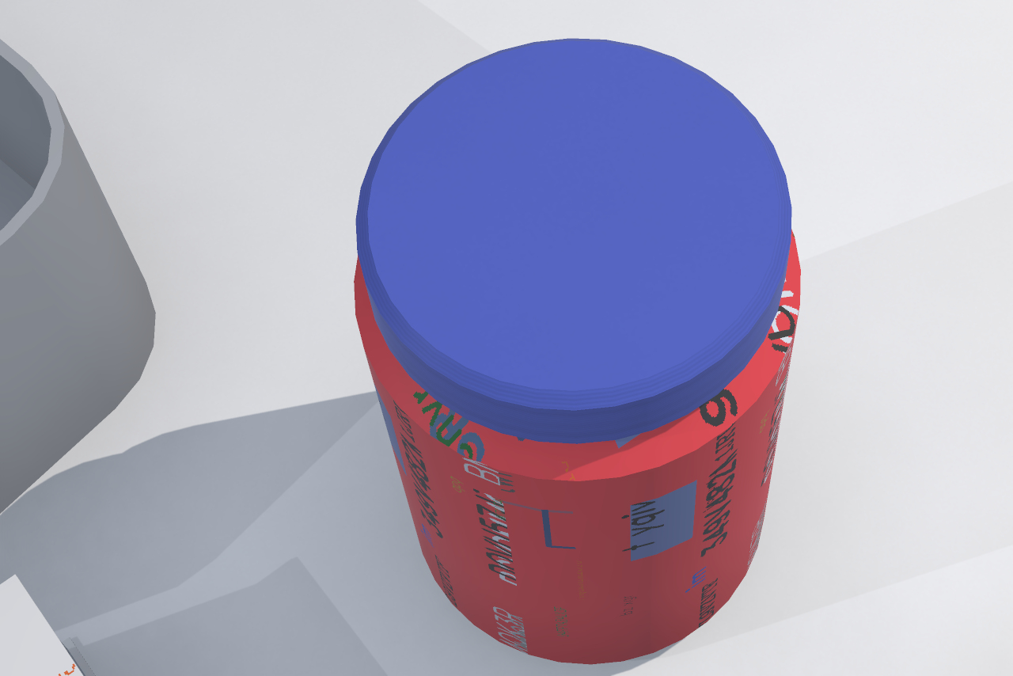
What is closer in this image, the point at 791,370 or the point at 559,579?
the point at 559,579

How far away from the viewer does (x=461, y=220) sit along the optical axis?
0.26 meters

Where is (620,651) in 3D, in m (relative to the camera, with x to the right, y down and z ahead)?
(0.021, 0.058, 0.331)

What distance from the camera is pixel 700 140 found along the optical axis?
0.862ft

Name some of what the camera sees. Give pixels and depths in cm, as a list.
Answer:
- jar [580,339]: 24.8 cm

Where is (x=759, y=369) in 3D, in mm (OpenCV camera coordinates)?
(37, 5, 265)

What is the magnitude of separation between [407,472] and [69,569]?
0.317 ft

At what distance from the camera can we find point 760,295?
0.25 meters

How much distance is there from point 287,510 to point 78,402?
0.05 metres

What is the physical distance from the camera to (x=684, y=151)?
26.2 cm

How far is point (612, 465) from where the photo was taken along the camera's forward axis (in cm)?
26.0

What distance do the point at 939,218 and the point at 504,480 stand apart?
15.8cm

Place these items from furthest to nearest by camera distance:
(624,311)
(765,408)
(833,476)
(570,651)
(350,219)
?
(350,219) > (833,476) > (570,651) > (765,408) > (624,311)

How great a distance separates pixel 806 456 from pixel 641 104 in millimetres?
117

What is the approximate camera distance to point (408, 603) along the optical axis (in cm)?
35.0

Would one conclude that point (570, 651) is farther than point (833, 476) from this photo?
No

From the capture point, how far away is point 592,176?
261 millimetres

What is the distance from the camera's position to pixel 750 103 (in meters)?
0.40
